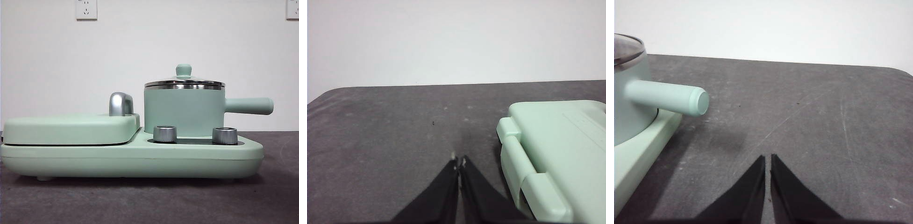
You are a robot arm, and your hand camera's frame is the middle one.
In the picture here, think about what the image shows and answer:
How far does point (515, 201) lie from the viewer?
0.253m

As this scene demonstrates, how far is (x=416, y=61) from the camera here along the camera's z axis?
0.694 metres

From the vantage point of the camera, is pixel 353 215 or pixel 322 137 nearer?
pixel 353 215

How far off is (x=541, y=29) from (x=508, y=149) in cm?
55.2

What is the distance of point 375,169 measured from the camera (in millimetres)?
340

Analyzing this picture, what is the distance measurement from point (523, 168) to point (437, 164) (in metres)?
0.161

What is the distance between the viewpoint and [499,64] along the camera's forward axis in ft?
2.367

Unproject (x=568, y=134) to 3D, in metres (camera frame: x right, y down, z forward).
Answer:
(0.134, 0.028, 0.264)

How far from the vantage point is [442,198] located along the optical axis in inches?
3.06

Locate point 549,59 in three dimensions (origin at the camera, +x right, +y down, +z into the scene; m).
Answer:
(0.304, -0.181, 0.728)

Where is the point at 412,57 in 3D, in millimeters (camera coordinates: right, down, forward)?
(-154, -177, 686)

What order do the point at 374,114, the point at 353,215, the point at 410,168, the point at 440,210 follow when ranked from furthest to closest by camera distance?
1. the point at 374,114
2. the point at 410,168
3. the point at 353,215
4. the point at 440,210

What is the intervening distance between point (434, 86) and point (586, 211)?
0.598m

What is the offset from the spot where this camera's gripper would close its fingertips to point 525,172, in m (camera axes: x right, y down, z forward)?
(0.068, 0.035, 0.102)

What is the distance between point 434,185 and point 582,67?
81.7 cm

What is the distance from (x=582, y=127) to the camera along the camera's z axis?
0.277 m

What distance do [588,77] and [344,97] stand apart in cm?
82.0

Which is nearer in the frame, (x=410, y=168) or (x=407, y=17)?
(x=410, y=168)

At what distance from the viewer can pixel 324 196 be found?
29.2 cm

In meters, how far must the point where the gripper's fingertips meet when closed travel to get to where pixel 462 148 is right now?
0.271

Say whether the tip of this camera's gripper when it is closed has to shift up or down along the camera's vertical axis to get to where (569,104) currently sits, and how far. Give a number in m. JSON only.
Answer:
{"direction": "up", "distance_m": 0.043}

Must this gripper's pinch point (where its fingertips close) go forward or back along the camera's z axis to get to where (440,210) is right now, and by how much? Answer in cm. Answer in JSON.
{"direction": "back", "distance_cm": 5.2}

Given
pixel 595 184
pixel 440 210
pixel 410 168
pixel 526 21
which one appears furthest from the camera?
pixel 526 21

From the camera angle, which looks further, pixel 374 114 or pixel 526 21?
pixel 526 21

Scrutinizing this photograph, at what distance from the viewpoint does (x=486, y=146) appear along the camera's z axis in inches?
15.67

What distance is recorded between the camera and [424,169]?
1.119 feet

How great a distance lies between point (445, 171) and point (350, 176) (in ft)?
0.947
